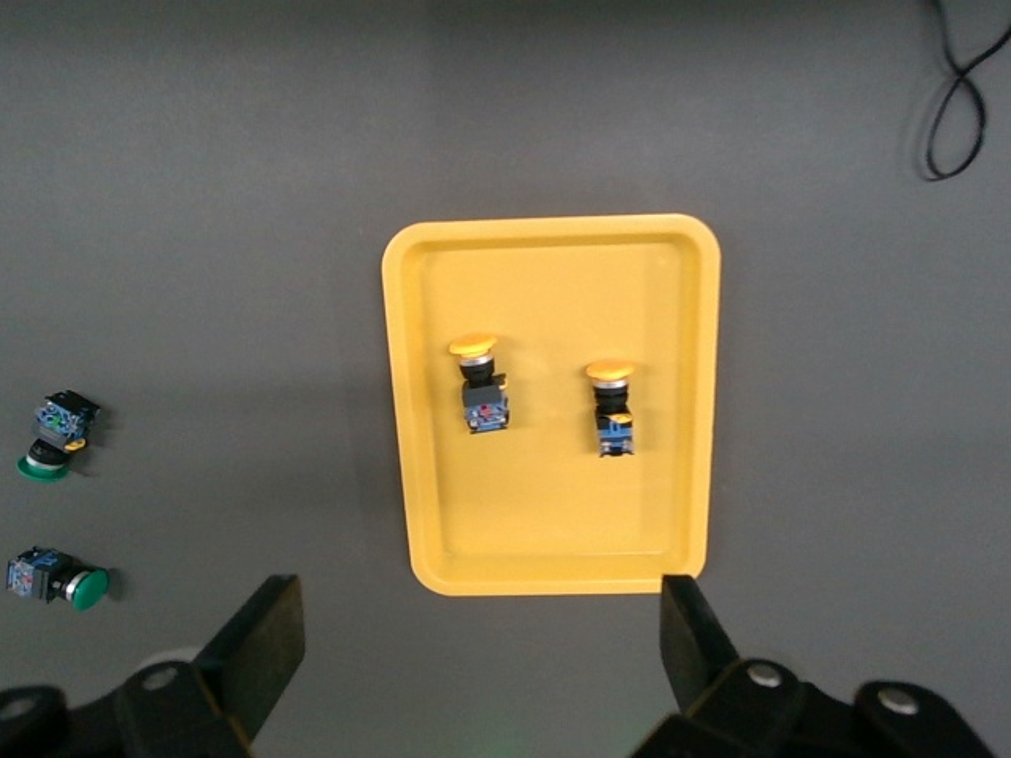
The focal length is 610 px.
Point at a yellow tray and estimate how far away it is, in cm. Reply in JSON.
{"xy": [517, 509], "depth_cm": 57.0}
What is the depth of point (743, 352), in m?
0.52
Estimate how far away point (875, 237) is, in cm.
49.2
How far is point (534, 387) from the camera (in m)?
0.54
